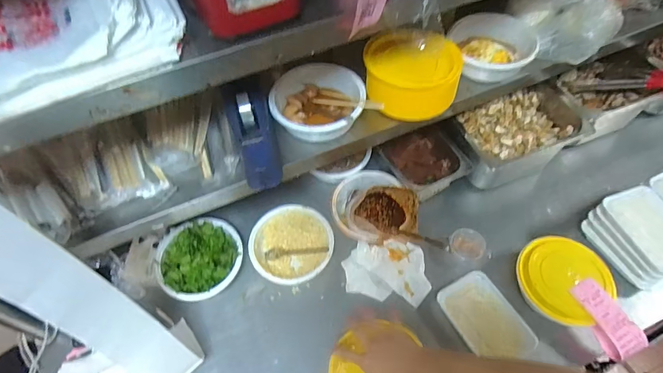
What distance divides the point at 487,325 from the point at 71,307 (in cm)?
67.6

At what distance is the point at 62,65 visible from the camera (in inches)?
15.95

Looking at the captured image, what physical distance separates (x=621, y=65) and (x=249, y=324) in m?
1.065

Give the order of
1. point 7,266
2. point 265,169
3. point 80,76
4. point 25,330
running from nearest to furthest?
point 80,76 → point 7,266 → point 265,169 → point 25,330

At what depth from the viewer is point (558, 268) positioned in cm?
72.1

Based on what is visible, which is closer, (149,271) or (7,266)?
(7,266)

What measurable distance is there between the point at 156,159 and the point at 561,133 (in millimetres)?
837

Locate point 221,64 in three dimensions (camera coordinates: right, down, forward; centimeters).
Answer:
(-13.4, -14.9, 47.8)

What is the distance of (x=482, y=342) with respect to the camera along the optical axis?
715 mm

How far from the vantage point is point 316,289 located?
0.790 meters

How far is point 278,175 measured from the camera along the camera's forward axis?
2.146ft

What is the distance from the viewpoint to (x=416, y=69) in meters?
0.697

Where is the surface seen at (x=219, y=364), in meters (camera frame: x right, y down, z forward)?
(-0.213, 0.341, 0.747)

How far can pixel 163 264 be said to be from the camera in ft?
2.594

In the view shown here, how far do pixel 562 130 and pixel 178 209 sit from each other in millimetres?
823

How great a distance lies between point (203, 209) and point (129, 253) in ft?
0.887

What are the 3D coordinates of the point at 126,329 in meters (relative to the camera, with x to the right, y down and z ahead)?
(-0.317, 0.221, 0.605)

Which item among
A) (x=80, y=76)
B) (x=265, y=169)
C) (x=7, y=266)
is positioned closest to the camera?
(x=80, y=76)

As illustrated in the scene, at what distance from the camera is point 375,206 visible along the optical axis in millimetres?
828

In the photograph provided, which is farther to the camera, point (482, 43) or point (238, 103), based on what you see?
point (482, 43)

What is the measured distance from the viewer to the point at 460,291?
2.460 feet

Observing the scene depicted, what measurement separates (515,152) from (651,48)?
0.597 meters
